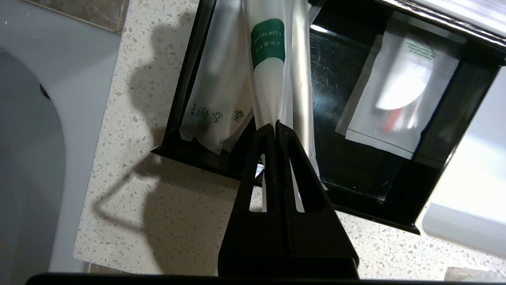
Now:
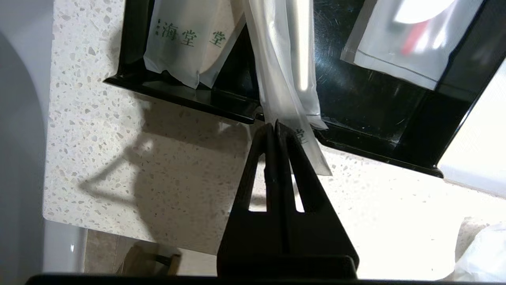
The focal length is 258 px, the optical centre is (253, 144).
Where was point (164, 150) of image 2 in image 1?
[185, 200]
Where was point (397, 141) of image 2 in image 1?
[383, 199]
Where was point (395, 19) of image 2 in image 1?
[377, 106]
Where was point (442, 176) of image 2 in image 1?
[419, 233]
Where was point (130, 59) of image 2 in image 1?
[171, 133]
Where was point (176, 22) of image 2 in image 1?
[208, 106]
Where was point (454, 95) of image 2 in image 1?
[427, 164]
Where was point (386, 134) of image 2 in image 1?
[373, 193]
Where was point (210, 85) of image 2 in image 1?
[229, 150]
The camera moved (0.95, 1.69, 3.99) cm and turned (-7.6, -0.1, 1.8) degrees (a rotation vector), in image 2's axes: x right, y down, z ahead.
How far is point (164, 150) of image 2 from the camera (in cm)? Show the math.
Match in image 1: (185, 200)
Lens distortion: small
With the camera's turn undone = (185, 200) rotated by (7.6, 0.1, -1.8) degrees = (188, 167)
Parallax in x = 188 - 164 = 24 px
Pixels from centre = 188 - 253 = -65 px
Depth = (focal length * move right - pixels from centre * move ahead) / parallax = (258 * 0.95 - (-65) * 3.99) / 24 = (245.1 - (-259.35)) / 24 = 504.45 / 24 = 21.0 cm
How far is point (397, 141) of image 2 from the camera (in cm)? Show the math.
Match in image 1: (383, 199)
Lens distortion: small
With the camera's turn undone = (383, 199) rotated by (7.6, 0.1, -1.8) degrees = (382, 160)
Parallax in y = 160 - 141 = 19 px
Pixels from centre = 160 - 144 = 16 px
Depth = (focal length * move down - pixels from centre * move ahead) / parallax = (258 * 1.69 - 16 * 3.99) / 19 = (436.02 - 63.84) / 19 = 372.18 / 19 = 19.6 cm
